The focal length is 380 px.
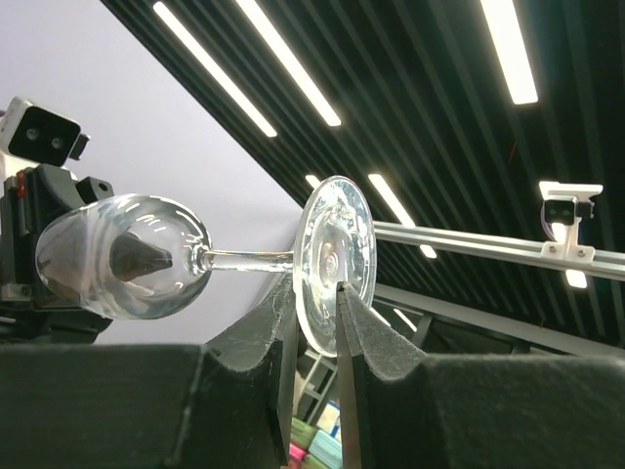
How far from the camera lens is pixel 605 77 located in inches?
59.24

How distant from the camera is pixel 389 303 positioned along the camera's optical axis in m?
4.758

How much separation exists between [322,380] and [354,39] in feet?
12.395

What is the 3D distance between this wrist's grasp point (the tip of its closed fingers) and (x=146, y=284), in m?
0.084

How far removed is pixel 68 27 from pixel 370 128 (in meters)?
2.067

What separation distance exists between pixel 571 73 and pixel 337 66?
46.50 inches

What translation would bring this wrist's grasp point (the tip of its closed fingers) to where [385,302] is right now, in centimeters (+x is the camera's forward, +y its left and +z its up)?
(464.7, -83.9, -79.0)

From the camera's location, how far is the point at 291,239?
102.4 cm

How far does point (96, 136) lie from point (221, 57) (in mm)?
2339

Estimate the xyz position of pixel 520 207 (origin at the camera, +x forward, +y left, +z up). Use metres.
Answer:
(2.355, -1.253, 0.189)

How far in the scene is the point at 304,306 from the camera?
128mm

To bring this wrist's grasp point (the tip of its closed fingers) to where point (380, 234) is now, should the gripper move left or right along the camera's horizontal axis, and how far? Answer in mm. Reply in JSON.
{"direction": "right", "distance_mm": 138}

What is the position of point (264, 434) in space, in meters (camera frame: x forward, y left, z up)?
(0.062, 0.009, -0.032)

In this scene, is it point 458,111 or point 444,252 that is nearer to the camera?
point 458,111

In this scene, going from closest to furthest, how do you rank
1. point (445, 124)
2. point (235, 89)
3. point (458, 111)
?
point (458, 111) < point (445, 124) < point (235, 89)

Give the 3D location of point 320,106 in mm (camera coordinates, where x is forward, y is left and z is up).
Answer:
(2486, -15, 861)

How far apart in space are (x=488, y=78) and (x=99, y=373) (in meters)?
2.103

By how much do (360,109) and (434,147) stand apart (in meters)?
0.514

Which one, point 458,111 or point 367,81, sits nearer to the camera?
point 458,111

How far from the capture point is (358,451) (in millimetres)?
66

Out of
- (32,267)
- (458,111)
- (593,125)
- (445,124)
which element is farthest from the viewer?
(445,124)

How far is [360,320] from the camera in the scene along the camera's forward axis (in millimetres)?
98

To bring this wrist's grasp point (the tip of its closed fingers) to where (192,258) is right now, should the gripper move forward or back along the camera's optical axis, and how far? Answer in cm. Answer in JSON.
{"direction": "forward", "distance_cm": 3.4}

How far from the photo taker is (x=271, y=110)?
295.7 centimetres

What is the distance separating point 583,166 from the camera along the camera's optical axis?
6.286 feet

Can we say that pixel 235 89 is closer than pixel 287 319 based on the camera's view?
No

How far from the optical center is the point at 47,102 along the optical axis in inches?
24.10
